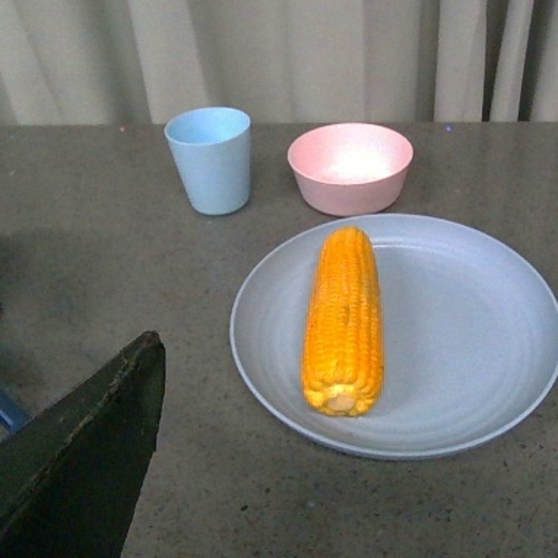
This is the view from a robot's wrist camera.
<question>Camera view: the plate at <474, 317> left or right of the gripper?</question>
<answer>Right</answer>
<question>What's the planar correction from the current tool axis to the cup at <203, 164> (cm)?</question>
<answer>14.1 centimetres left / 14.5 centimetres down</answer>
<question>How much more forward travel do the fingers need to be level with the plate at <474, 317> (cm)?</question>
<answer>Roughly 25.2 centimetres</answer>
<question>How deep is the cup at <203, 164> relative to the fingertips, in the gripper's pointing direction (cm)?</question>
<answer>Roughly 38.2 centimetres</answer>
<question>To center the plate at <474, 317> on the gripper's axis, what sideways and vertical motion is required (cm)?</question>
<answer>7.7 centimetres right / 20.7 centimetres down</answer>
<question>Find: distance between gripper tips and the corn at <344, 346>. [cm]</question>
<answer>Roughly 25.2 centimetres</answer>
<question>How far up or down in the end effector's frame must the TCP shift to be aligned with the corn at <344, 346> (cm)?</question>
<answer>17.2 centimetres down</answer>
